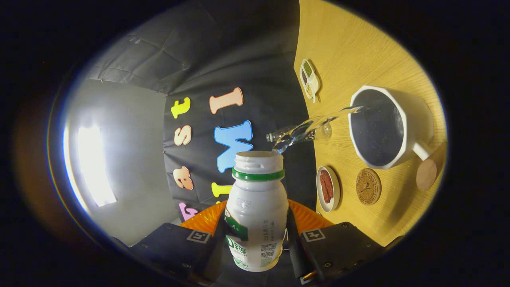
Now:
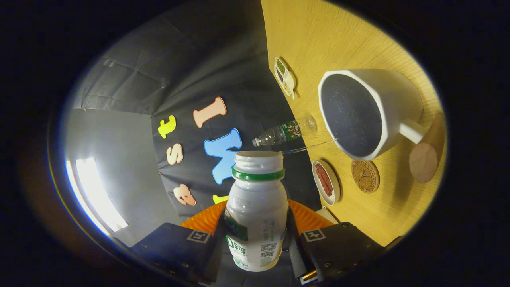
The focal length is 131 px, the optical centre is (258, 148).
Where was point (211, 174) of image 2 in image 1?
[215, 161]
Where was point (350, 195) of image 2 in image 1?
[348, 204]
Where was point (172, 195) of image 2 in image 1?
[171, 176]
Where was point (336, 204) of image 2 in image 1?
[332, 211]
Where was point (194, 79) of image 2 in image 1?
[217, 66]
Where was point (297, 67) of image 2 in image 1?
[324, 73]
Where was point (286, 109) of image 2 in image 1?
[303, 111]
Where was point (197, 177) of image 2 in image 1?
[200, 161]
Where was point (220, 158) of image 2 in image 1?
[227, 147]
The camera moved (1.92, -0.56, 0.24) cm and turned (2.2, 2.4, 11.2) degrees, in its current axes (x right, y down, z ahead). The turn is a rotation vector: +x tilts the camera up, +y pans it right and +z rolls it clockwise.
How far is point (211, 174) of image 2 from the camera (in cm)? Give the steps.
In image 1: (215, 161)
Lens distortion: too large to triangulate
Depth ≈ 87.8 cm
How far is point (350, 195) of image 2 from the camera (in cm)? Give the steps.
In image 1: (348, 204)
Lens distortion: too large to triangulate
Depth ≈ 26.0 cm
